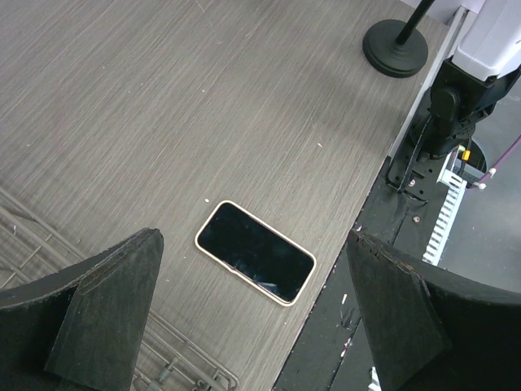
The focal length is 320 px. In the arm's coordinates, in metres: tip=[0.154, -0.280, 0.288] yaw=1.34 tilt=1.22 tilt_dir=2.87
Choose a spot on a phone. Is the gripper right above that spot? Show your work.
Phone: pixel (234, 238)
Spot straight below the gripper: (235, 283)
Gap right in the picture ≈ -0.004 m
Gap up in the picture ≈ 0.056 m
Picture right, in the arm's axes = (cos(yaw), sin(yaw)) = (cos(1.34), sin(1.34)) = (0.229, 0.973)
Picture up, in the arm's axes = (-sin(yaw), cos(yaw)) = (-0.973, 0.229)
Move = gap right × picture right + gap up × picture up = -0.004 × (0.229, 0.973) + 0.056 × (-0.973, 0.229) = (-0.055, 0.009) m
Goal = tip + move = (0.154, -0.280) + (-0.055, 0.009) = (0.099, -0.271) m
Distance to move = √((-0.055)² + 0.009²) = 0.056 m
Lined up (within 0.02 m)? 0.056 ≥ 0.02, so no
